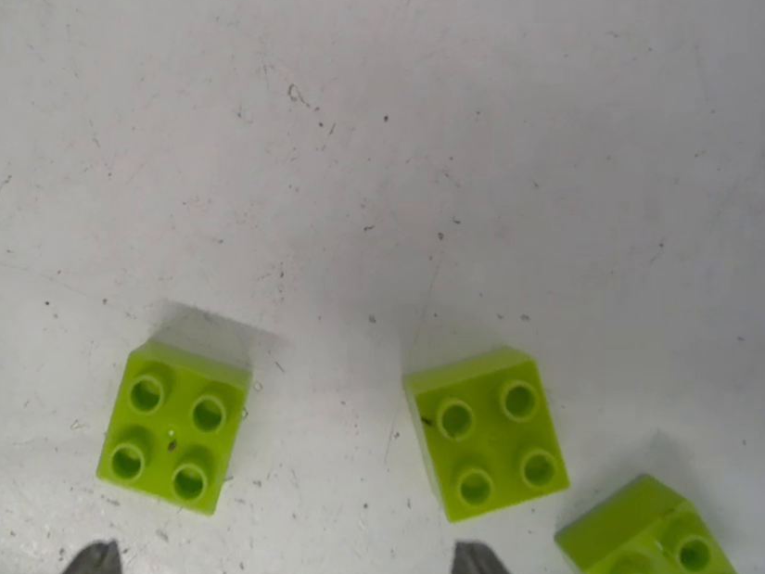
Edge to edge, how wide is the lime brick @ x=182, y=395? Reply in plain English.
In reality, the lime brick @ x=182, y=395 is 3.1 cm wide.

